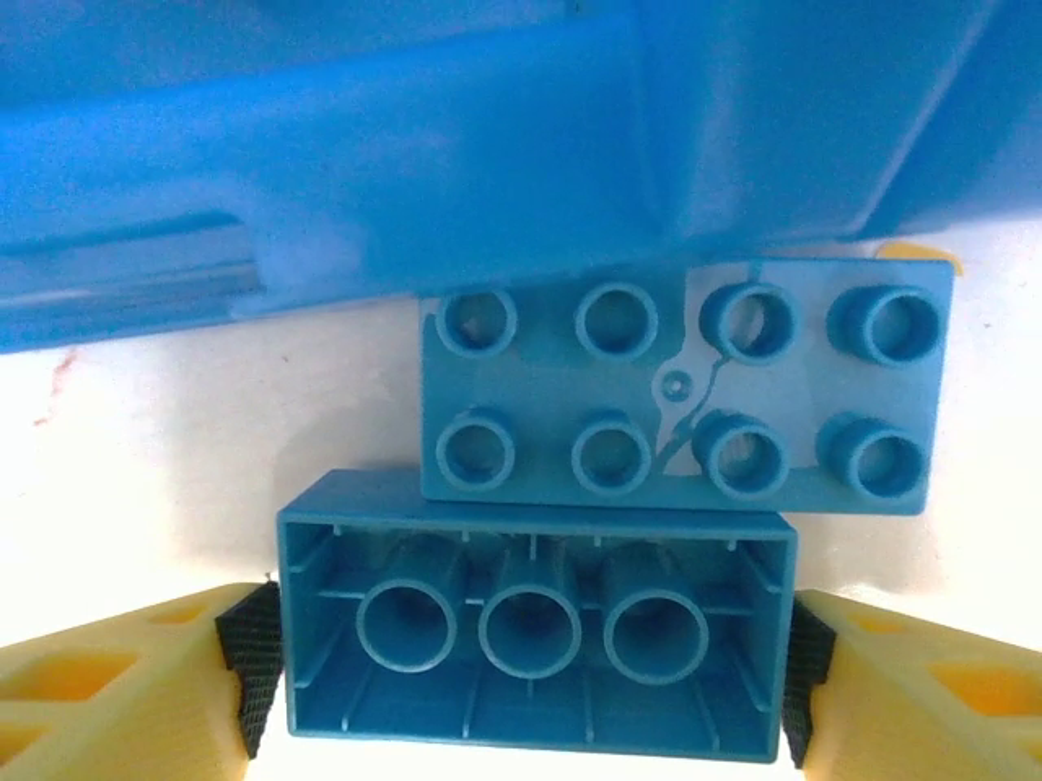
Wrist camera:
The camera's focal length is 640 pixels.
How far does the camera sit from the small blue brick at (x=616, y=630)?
82 mm
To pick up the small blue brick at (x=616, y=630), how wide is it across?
31 mm
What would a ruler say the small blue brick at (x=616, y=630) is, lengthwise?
62 mm
